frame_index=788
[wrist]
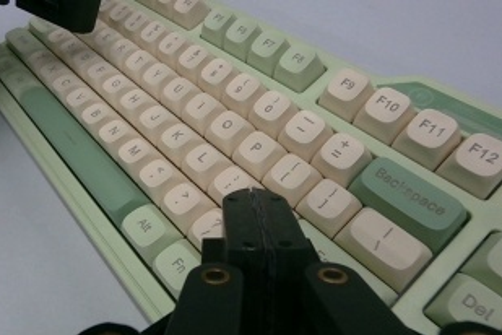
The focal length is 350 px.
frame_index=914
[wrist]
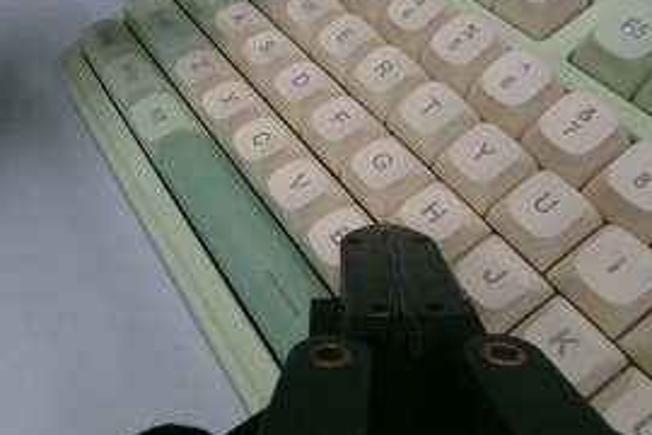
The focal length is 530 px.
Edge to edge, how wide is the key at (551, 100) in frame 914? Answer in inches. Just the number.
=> 0.8
